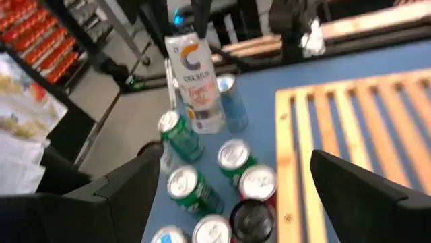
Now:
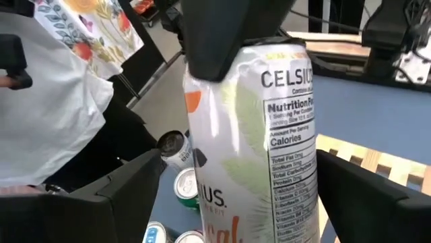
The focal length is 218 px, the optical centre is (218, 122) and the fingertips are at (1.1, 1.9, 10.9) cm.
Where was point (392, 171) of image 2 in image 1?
[337, 91]
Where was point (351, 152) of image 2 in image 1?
[305, 92]
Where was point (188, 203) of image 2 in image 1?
[187, 201]
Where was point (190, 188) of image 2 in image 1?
[185, 185]
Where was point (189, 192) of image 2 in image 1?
[186, 188]
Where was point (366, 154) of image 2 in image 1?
[314, 89]
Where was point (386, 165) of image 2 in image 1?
[331, 89]
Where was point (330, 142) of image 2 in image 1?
[288, 92]
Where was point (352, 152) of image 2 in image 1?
[305, 92]
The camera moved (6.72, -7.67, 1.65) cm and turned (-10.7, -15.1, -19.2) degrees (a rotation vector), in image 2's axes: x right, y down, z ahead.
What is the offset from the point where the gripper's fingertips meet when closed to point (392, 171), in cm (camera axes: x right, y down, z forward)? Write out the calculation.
Same point in image 1: (337, 91)
Lens distortion: small
Corrected for the turn = (337, 91) rotated by (10.7, 15.1, 19.2) degrees = (444, 100)
Shift in y = 100 - 171 = -71 px
Pixels from centre = 100 - 122 = -22 px
Depth = (focal length * move down - pixels from centre * move ahead) / shift = (218 * (-7.67) - (-22) * 1.65) / (-71) = (-1672.06 - (-36.3)) / (-71) = -1635.76 / (-71) = 23.0 cm
Right of the camera ~ 18.8 cm
Down from the camera ~ 5.2 cm
From the fingertips = (right, down, depth) - fingertips = (18.8, 5.2, 23.0) - (1.1, 1.9, 10.9) = (17.7, 3.3, 12.1) cm
If I closed now, would that point be between the fingertips? no
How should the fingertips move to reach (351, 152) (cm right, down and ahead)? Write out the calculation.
Same point in image 1: (305, 92)
Lens distortion: small
Corrected for the turn = (305, 92) rotated by (10.7, 15.1, 19.2) degrees = (399, 89)
Shift in y = 89 - 152 = -63 px
Pixels from centre = 89 - 122 = -33 px
Depth = (focal length * move down - pixels from centre * move ahead) / shift = (218 * (-7.67) - (-33) * 1.65) / (-63) = (-1672.06 - (-54.45)) / (-63) = -1617.61 / (-63) = 25.7 cm
Right of the camera ~ 15.9 cm
Down from the camera ~ 3.6 cm
From the fingertips = (right, down, depth) - fingertips = (15.9, 3.6, 25.7) - (1.1, 1.9, 10.9) = (14.8, 1.7, 14.8) cm
If I closed now, would that point be between the fingertips? no
